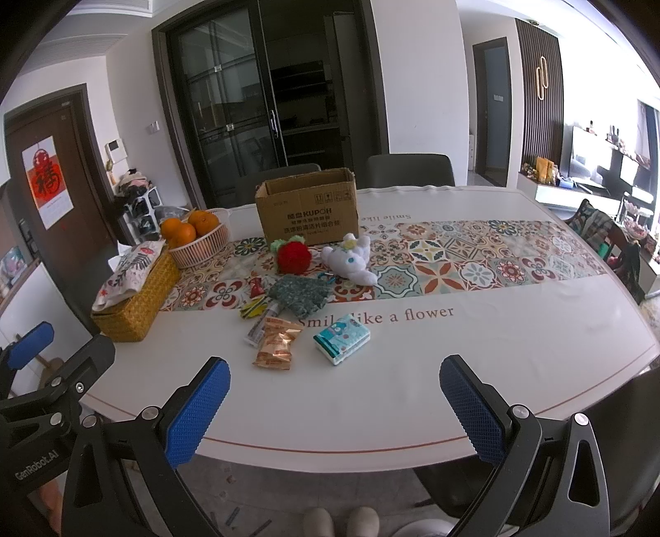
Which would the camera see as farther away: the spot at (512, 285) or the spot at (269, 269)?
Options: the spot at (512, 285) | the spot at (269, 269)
the spot at (269, 269)
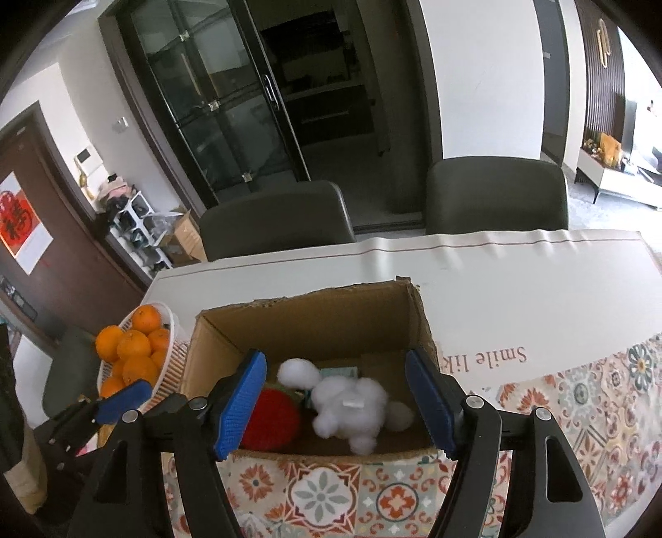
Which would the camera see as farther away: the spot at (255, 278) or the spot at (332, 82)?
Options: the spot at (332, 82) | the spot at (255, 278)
the spot at (332, 82)
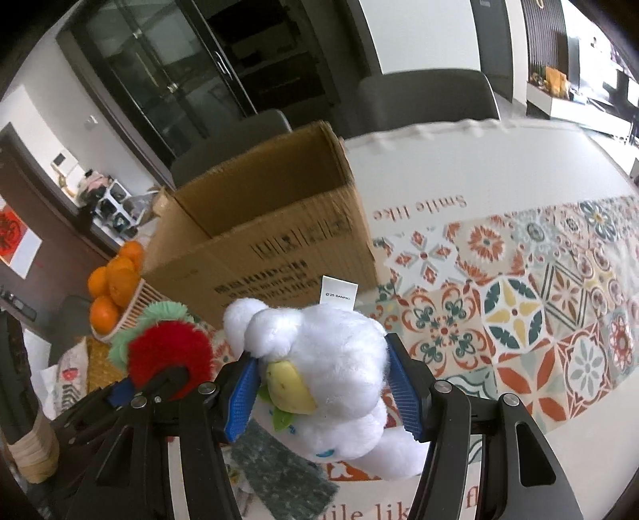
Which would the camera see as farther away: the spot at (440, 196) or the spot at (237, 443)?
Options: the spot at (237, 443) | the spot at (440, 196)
the spot at (440, 196)
